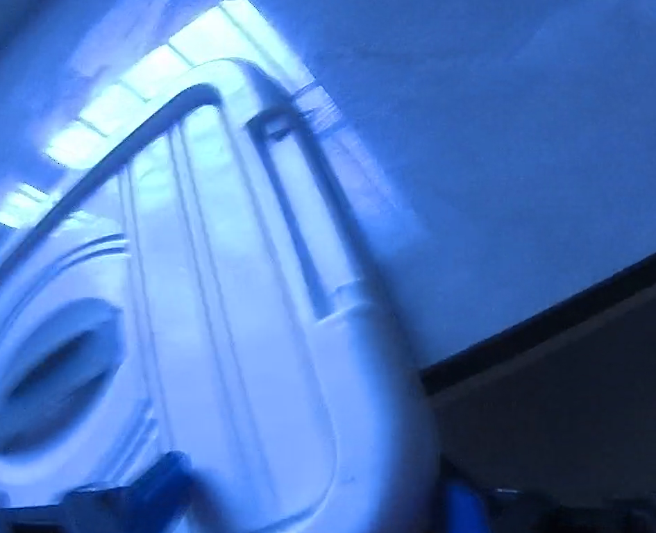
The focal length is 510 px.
From the viewpoint of this photo, point 602,144 is 0.141 m away.
The camera's distance to point 201,504 is greater than its distance to point 390,509 by 0.025 m.
The photo places point 417,28 at a depth of 0.198 m.
The estimated depth of point 286,352 from the camera is 0.138 m.
